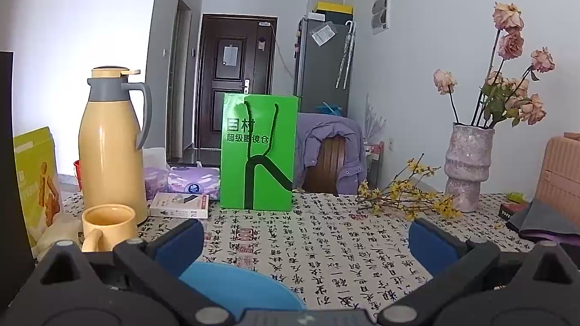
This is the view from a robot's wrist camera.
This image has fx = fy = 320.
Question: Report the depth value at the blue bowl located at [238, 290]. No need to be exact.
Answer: ~28 centimetres.

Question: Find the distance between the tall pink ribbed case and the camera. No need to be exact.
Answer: ~62 centimetres.

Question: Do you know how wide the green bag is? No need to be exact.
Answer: ~18 centimetres.

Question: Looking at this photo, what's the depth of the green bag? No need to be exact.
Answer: ~75 centimetres.

